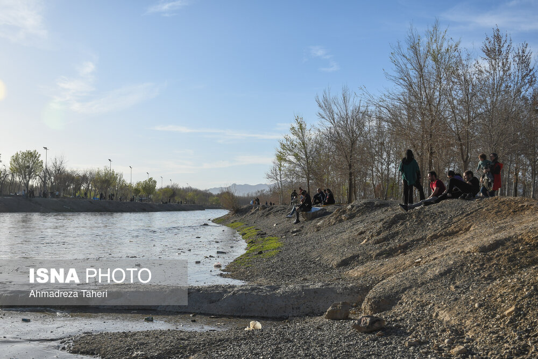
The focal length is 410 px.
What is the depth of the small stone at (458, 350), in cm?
539.1
